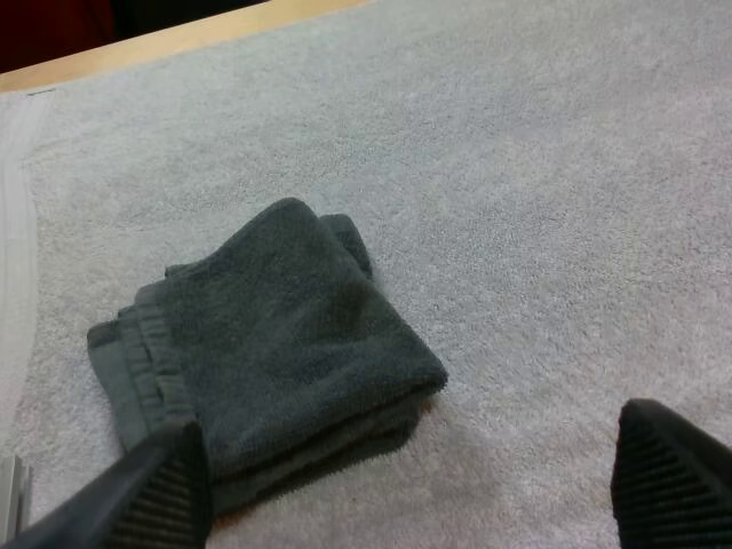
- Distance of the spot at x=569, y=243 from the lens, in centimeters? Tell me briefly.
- From the lens, the spot at x=569, y=243 is about 42.4 centimeters away.
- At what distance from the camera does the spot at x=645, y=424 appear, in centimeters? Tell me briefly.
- From the lens, the spot at x=645, y=424 is about 9.2 centimeters away.
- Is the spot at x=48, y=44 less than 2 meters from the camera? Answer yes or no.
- yes
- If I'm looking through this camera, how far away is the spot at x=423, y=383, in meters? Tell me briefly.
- Seen from the camera, the spot at x=423, y=383 lies at a depth of 0.332 meters.
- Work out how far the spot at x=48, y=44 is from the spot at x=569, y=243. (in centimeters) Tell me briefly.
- The distance from the spot at x=48, y=44 to the spot at x=569, y=243 is 100.0 centimeters.
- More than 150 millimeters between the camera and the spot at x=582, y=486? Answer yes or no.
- yes
